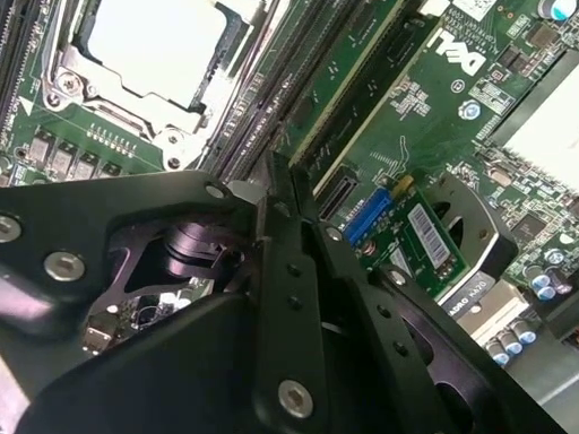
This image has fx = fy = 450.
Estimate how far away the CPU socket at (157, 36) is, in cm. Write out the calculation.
Physical size ~ 7.9 cm
Edge pixels: (55, 13), (258, 59)
Apparent size = sqrt((258 - 55)**2 + (59 - 13)**2) = 208 px
Distance from the camera = focal length * physical size / apparent size = 450 * 7.9 / 208 = 17.1 cm
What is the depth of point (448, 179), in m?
0.166
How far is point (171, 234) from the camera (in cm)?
11.6
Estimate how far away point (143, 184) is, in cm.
10.7
